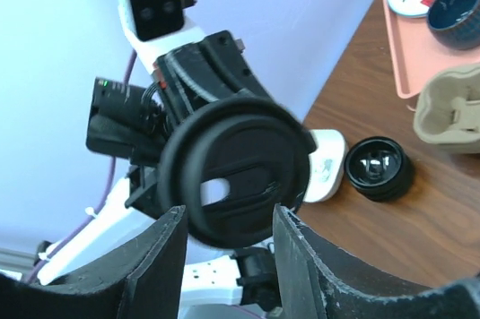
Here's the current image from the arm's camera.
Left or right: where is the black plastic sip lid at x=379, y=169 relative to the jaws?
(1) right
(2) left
1
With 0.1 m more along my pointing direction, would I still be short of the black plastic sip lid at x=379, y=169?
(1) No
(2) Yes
2
